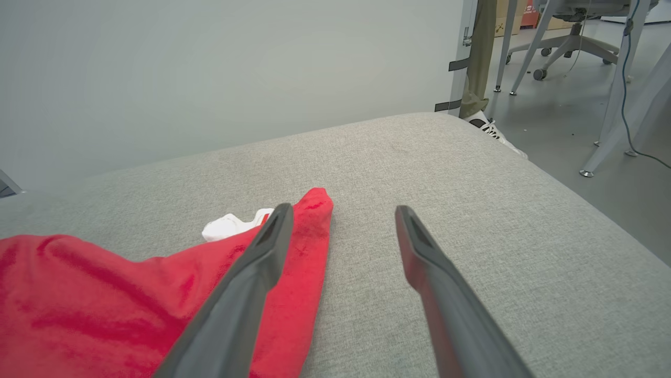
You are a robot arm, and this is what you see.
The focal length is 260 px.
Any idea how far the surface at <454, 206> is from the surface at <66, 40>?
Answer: roughly 707mm
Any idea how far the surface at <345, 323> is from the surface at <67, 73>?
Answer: roughly 686mm
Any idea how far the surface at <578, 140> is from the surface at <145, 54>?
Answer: roughly 1417mm
